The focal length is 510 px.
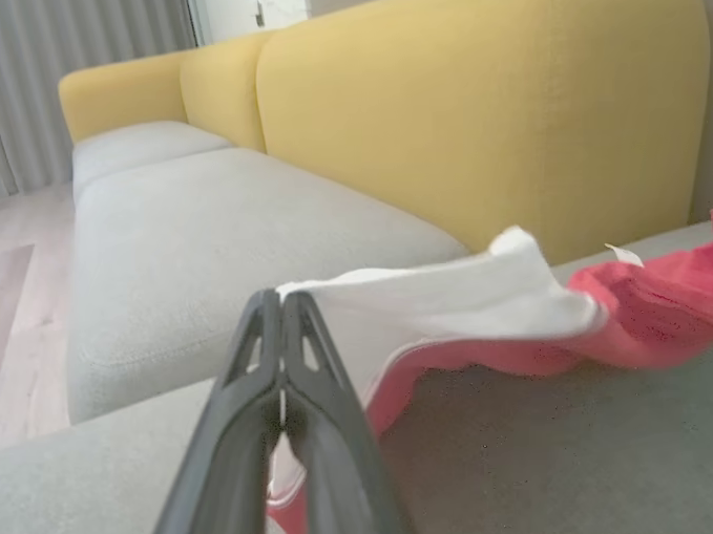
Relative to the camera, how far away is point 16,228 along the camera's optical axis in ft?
7.588

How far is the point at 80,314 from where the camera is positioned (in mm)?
646

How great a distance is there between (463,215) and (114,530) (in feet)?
2.120

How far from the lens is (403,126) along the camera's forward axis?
2.892ft

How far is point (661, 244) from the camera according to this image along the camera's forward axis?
2.009 feet

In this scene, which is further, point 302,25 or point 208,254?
point 302,25

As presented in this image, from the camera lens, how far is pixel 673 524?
27.1 cm

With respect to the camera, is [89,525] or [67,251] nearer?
[89,525]

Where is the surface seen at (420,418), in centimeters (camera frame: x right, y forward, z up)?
(4.1, 35.0, -10.0)

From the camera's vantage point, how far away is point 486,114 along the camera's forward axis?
709mm

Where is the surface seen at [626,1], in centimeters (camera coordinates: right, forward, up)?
(31.3, 63.5, 31.1)

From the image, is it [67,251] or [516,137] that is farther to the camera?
[67,251]

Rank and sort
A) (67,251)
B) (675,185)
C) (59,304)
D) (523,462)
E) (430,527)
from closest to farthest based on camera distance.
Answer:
(430,527)
(523,462)
(675,185)
(59,304)
(67,251)

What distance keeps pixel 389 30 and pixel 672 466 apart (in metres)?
0.777

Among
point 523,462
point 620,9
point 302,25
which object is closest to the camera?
point 523,462

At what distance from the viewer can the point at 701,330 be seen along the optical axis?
0.275 meters

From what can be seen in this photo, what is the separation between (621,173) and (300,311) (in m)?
0.714

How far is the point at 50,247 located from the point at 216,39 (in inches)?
61.89

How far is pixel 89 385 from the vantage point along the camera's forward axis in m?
0.543

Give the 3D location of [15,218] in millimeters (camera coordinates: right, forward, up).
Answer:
(-1802, 2473, 257)

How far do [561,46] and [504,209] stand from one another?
8.33 inches

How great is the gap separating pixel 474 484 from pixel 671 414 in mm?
134

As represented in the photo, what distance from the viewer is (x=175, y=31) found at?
324.8 centimetres
